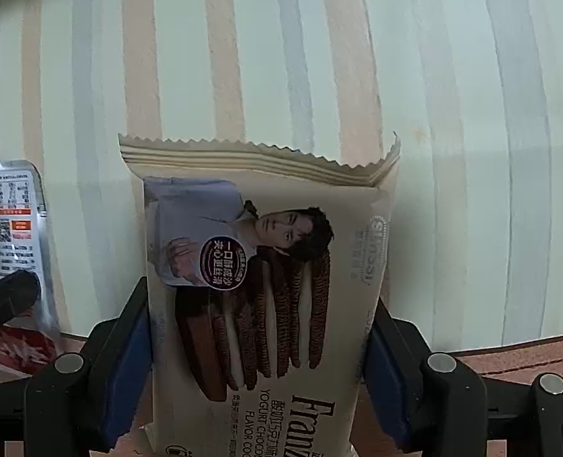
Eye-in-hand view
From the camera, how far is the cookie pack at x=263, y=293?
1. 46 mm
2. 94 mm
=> 2. 94 mm
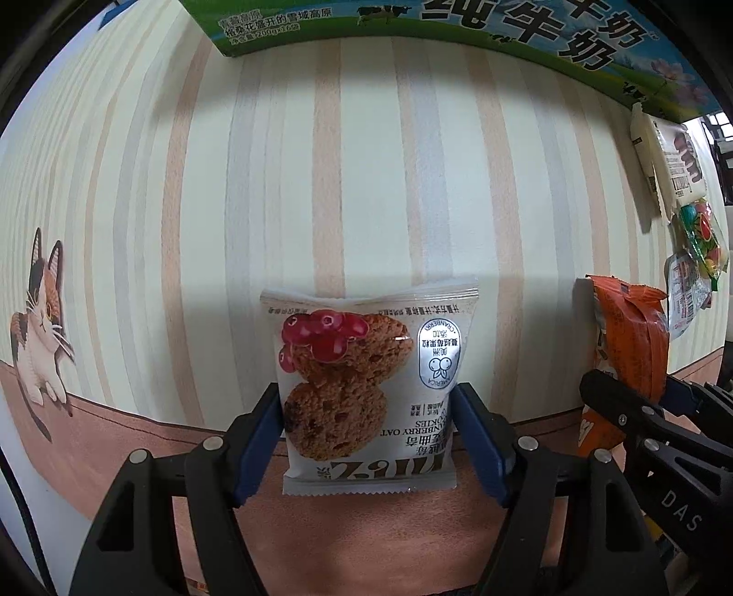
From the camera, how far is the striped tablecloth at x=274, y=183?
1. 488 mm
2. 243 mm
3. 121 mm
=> 3. 121 mm
